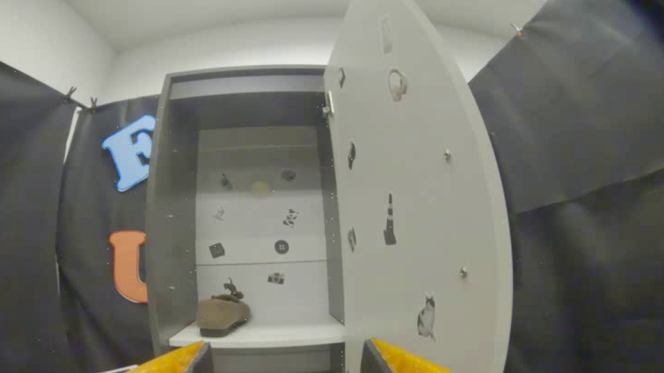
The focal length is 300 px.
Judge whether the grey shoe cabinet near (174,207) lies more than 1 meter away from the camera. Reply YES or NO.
NO.
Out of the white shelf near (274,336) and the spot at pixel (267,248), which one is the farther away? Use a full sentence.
When the white shelf near (274,336) and the spot at pixel (267,248) are compared by camera distance, the farther is the spot at pixel (267,248).
